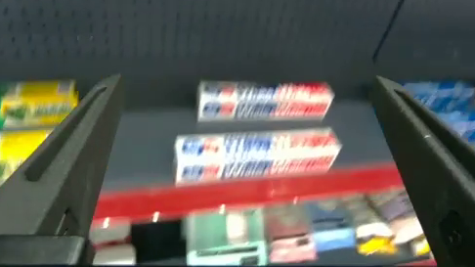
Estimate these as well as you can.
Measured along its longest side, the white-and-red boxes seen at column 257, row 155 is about 0.212 meters.
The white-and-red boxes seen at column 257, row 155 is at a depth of 0.386 meters.
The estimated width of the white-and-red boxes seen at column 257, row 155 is 0.055 meters.
